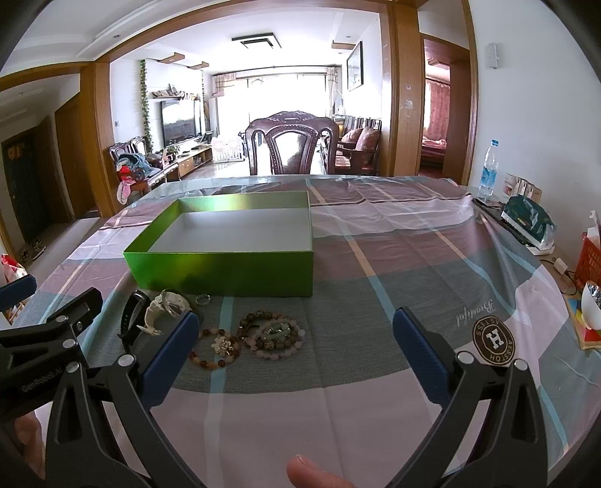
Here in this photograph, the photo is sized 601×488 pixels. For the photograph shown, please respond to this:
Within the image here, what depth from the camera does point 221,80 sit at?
15.603ft

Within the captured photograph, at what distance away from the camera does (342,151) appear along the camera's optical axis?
2.67 meters

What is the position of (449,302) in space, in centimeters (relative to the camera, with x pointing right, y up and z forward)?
(21.9, -8.4, 27.3)

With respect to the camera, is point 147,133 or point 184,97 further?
point 184,97

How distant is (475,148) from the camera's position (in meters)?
0.85

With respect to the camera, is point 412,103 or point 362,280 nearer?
point 362,280

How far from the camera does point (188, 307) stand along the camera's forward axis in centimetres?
25.6

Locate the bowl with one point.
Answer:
(592,305)

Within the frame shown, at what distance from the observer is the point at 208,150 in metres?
4.63

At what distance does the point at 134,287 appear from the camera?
0.31 metres

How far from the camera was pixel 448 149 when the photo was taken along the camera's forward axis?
257.2 centimetres

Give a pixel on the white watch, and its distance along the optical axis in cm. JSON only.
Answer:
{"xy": [165, 305], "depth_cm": 24.9}

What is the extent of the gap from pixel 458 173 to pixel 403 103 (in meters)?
1.40

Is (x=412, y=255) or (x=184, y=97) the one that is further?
(x=184, y=97)

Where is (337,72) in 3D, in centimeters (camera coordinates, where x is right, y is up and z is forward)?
(104.3, 439.5, 466.5)

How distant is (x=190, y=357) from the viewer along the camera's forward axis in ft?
0.71

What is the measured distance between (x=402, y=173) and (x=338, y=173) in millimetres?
748

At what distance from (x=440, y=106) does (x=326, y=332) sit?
19.732 feet

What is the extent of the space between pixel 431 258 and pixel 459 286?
0.08m
